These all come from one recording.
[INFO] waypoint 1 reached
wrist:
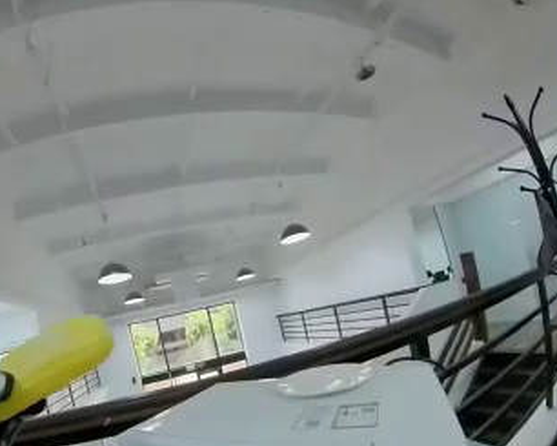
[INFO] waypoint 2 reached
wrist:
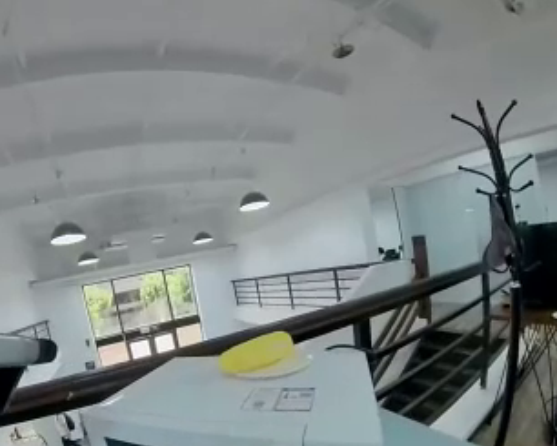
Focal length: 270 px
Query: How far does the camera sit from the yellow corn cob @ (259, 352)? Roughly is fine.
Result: 43 cm
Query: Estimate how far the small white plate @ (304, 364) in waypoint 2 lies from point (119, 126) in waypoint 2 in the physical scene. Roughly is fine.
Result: 414 cm
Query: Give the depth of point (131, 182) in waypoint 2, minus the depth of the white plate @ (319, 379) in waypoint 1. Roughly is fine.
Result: 441 cm
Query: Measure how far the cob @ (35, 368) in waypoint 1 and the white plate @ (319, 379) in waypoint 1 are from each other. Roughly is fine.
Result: 40 cm
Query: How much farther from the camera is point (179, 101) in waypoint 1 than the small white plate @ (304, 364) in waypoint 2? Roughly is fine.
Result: 268 cm
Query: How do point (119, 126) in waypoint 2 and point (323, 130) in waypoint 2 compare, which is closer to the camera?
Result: Point (119, 126) in waypoint 2
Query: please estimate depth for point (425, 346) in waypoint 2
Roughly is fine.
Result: 328 cm
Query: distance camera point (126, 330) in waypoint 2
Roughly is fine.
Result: 556 cm
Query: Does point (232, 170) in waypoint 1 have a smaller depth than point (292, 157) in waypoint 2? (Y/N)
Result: Y
